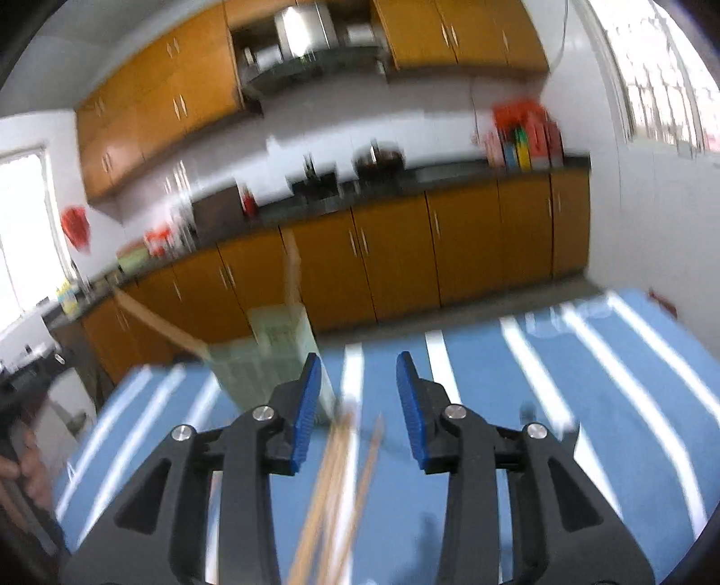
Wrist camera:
Would you say the spot at (x=299, y=128) or the spot at (x=412, y=216) is farther from the camera?
The spot at (x=299, y=128).
Tell me how far into the scene the spot at (x=323, y=123) sits, measured from the camera. A rough figure will do.
160 cm.
Would you say the spot at (x=370, y=175) lies more than 300 cm from where the camera is?
No.
Tell me the distance from the viewpoint to the spot at (x=460, y=429). A rough figure will do.
7 cm.
